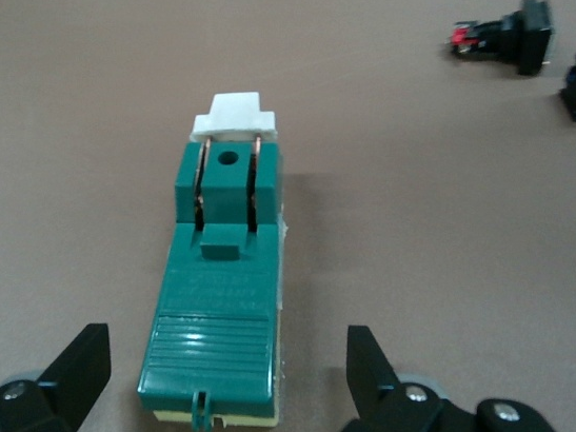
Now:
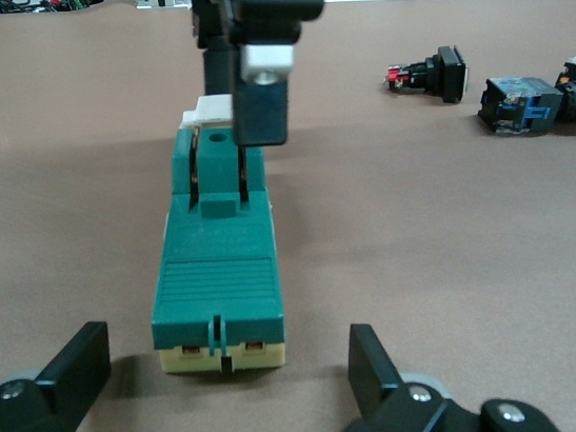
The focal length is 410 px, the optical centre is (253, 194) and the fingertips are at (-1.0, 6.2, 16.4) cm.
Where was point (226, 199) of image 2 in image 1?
[228, 244]
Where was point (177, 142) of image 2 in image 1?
[183, 163]
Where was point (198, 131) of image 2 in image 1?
[210, 142]
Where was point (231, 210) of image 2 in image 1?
[233, 253]
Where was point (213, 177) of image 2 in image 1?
[218, 208]
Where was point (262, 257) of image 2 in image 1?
[259, 318]
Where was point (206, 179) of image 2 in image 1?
[211, 210]
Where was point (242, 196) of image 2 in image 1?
[250, 228]
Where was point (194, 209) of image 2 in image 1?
[197, 242]
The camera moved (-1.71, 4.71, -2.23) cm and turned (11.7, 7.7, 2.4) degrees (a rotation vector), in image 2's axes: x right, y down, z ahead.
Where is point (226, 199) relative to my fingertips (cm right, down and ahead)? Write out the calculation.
Match in image 1: (228, 244)
Lens distortion: small
Without the rotation = (228, 244) rotated by (-11.7, -7.7, -2.4) degrees = (173, 337)
Disparity in y = 337 - 199 = 138 px
Pixels from centre = 337 - 194 = 143 px
Depth = (focal length · move down - pixels from centre · move ahead) / disparity = (410 · 4.71 - 143 · (-2.23)) / 138 = (1931.1 - (-318.89)) / 138 = 2249.99 / 138 = 16.3 cm
Right of the camera = (x - centre x) · depth / focal length = (226 - 253) · 16.3 / 410 = -1.1 cm
Down from the camera = (y - centre y) · depth / focal length = (199 - 194) · 16.3 / 410 = 0.2 cm
Offset = (right, down, depth) - fingertips = (-1.1, 0.2, 16.3) - (-1.0, 6.2, 16.4) = (-0.1, -6.0, -0.1) cm
Between the fingers? no
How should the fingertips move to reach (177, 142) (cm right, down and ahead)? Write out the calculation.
Match in image 1: (183, 163)
Lens distortion: small
Without the rotation = (183, 163) rotated by (-11.7, -7.7, -2.4) degrees = (124, 252)
Disparity in y = 252 - 142 = 110 px
Pixels from centre = 252 - 194 = 58 px
Depth = (focal length · move down - pixels from centre · move ahead) / disparity = (410 · 4.71 - 58 · (-2.23)) / 110 = (1931.1 - (-129.34)) / 110 = 2060.44 / 110 = 18.7 cm
Right of the camera = (x - centre x) · depth / focal length = (177 - 253) · 18.7 / 410 = -3.5 cm
Down from the camera = (y - centre y) · depth / focal length = (142 - 194) · 18.7 / 410 = -2.4 cm
Offset = (right, down, depth) - fingertips = (-3.5, -2.4, 18.7) - (-1.0, 6.2, 16.4) = (-2.5, -8.6, 2.3) cm
Between the fingers? no
